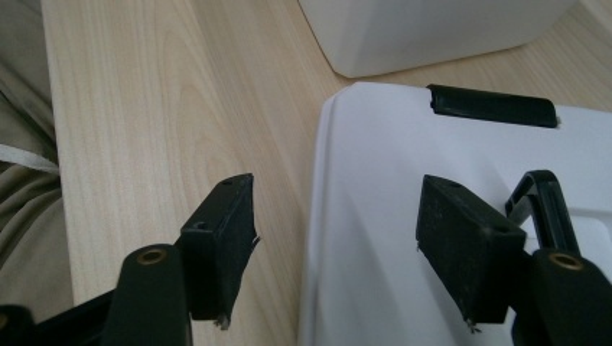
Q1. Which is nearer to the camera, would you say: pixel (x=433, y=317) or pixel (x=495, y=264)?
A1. pixel (x=495, y=264)

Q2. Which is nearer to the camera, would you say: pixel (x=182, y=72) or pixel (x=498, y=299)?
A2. pixel (x=498, y=299)

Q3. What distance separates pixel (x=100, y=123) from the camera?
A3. 16.9 cm

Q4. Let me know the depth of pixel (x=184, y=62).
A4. 19.0 cm

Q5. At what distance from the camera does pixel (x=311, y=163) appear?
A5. 17.3 cm

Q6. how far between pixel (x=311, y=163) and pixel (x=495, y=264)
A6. 11.5 cm

